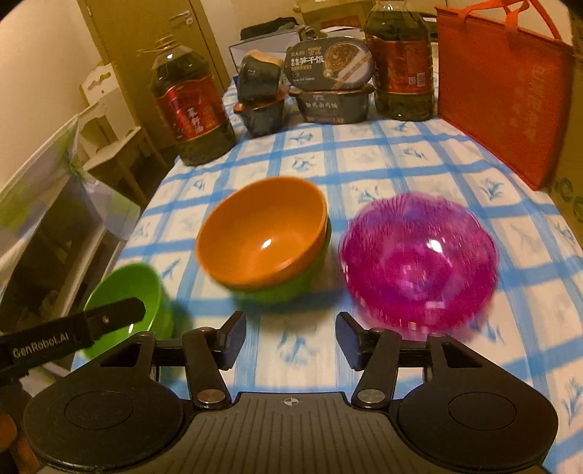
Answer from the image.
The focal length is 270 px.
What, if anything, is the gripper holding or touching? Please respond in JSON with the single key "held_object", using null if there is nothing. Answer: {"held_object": null}
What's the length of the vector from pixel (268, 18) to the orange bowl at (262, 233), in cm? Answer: Measured point to point, pixel (268, 18) and the orange bowl at (262, 233) are 167.4 cm apart.
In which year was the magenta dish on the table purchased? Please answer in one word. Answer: Indeterminable
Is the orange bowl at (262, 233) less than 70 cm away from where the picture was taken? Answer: Yes.
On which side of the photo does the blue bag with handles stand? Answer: Upper right, but it is orange-red.
